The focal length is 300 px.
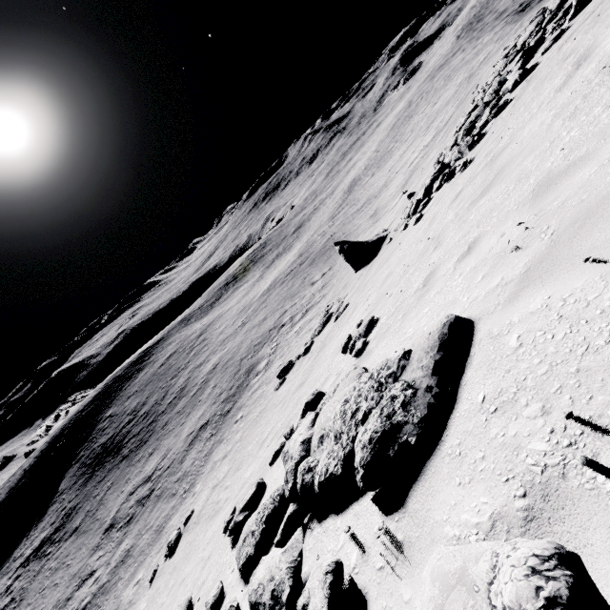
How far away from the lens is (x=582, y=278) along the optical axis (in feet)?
7.75

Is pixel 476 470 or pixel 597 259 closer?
pixel 476 470

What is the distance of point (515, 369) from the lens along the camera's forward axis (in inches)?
92.7

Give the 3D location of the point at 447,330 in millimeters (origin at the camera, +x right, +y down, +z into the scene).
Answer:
(1578, 280, 3377)

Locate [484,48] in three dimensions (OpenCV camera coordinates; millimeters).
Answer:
(20912, -29898, 35500)

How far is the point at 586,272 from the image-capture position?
238 cm

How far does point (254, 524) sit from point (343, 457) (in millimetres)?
2926

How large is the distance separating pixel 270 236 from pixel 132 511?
212 feet

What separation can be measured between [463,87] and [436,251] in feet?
109

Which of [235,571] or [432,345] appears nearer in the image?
[432,345]

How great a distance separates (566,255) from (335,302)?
48.8 ft

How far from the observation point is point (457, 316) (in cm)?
351

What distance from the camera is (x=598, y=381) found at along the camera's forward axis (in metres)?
1.74

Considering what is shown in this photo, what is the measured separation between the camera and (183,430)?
84.2ft

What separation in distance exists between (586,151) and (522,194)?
87 cm

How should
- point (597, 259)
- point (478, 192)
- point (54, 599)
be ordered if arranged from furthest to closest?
point (54, 599) → point (478, 192) → point (597, 259)

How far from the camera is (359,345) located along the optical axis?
7.29m

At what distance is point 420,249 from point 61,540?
134ft

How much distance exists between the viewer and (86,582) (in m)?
20.5

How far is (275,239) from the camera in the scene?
6956 centimetres

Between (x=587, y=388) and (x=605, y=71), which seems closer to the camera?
(x=587, y=388)

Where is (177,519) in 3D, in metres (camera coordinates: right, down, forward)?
(-6.52, 11.02, 15.63)

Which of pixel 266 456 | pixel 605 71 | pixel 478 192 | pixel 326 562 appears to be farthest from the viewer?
pixel 266 456
